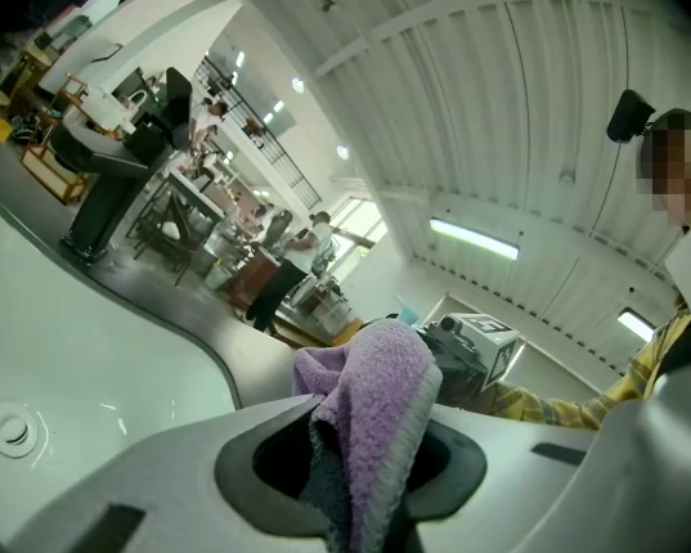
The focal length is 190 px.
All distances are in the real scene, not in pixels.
Q1. Find the distance between the point at x=362, y=131 and the point at x=403, y=287.
A1. 3.01 meters

Q2. Find the distance between the point at x=349, y=237 and the point at x=362, y=242.
A2. 0.42 meters

Q3. Find the distance between the point at x=435, y=206 and the point at x=499, y=197.
A3. 0.84 meters

Q4. Depth comparison between the point at x=403, y=287 and the point at x=349, y=237: which is farther?
A4. the point at x=349, y=237

